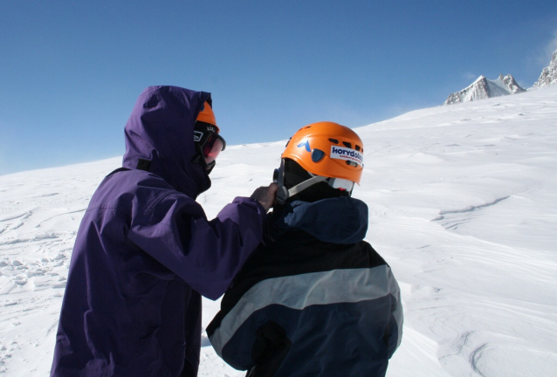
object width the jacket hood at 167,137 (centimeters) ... 30
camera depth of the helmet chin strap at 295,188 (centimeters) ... 135
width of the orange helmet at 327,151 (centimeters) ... 25
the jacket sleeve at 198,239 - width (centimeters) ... 21
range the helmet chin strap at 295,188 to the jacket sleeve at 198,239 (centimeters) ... 38
